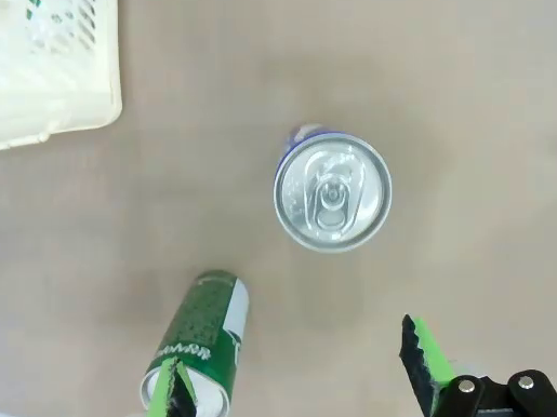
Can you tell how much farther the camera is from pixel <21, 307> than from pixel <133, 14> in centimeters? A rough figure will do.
7 cm
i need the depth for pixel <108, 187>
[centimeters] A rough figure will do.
30 cm
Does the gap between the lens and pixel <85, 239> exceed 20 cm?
yes
